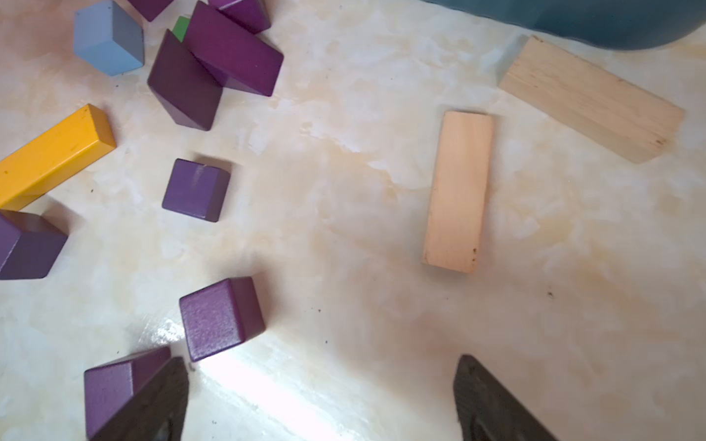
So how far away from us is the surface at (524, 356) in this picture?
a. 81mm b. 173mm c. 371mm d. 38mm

b. 173mm

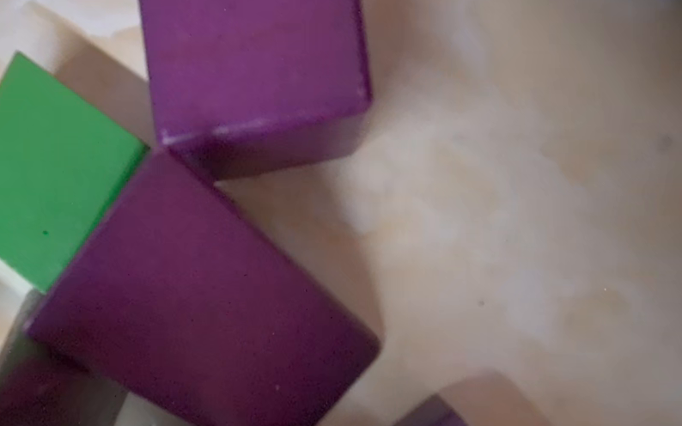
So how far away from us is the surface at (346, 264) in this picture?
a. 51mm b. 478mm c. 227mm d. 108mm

d. 108mm

